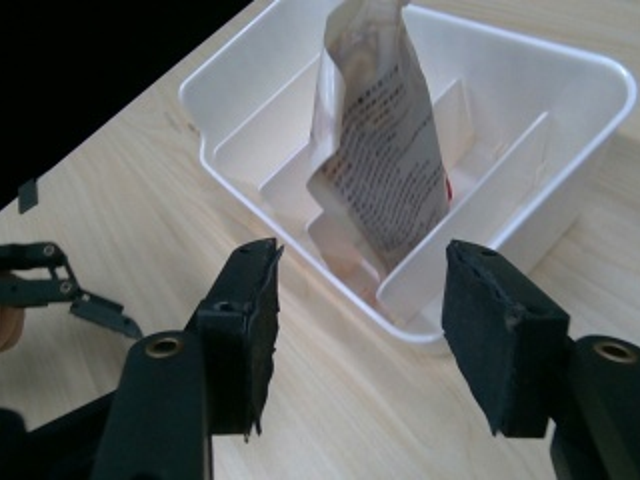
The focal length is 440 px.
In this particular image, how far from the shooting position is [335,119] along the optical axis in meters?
0.153

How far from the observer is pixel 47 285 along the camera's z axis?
8.77 inches

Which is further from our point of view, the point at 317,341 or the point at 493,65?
the point at 317,341

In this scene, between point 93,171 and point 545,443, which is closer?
point 545,443

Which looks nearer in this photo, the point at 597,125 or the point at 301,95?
the point at 597,125

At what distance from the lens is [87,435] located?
0.202ft

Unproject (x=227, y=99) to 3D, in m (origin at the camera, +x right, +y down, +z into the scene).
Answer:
(-0.065, -0.099, 0.305)

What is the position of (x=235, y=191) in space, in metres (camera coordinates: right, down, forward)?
(-0.054, -0.031, 0.277)

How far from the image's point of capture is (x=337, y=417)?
0.240m

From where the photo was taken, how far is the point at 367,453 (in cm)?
22.5

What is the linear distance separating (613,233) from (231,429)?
241mm

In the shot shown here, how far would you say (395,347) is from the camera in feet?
0.812

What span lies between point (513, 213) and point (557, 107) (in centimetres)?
6.6

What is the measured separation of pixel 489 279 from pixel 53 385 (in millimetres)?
347

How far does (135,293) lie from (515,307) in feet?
1.057

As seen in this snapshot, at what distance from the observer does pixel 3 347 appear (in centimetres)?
27.0

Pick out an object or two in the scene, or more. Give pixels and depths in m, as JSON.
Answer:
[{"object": "divider", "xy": [487, 199], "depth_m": 0.218}]

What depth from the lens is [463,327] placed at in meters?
0.090
